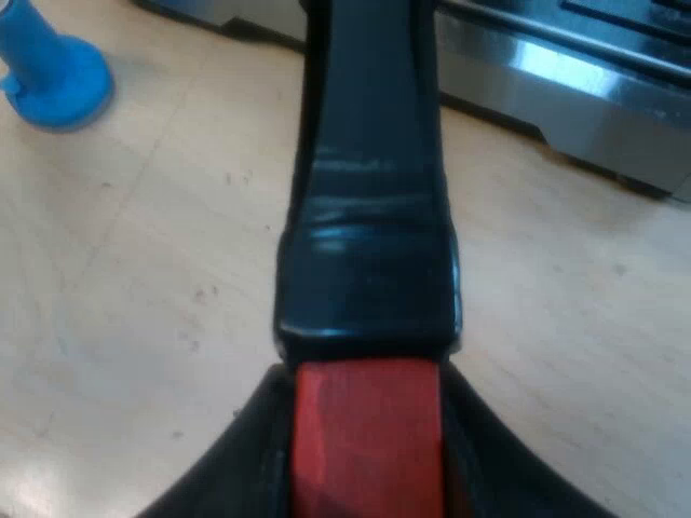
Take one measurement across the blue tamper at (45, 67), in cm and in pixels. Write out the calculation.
Actual span ≈ 4.7 cm
Edge pixels: (15, 110), (68, 35)
Span in the image = √((68 - 15)² + (110 - 35)²) = 92 px
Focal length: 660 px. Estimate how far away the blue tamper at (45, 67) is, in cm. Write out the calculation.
Depth = focal length · actual span / span in the image = 660 · 4.7 / 92 = 33.7 cm
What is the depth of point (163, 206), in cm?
32.7
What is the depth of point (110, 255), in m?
0.320
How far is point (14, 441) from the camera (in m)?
0.291
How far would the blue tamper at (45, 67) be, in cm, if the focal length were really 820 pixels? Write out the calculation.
Depth = focal length · actual span / span in the image = 820 · 4.7 / 92 = 41.9 cm
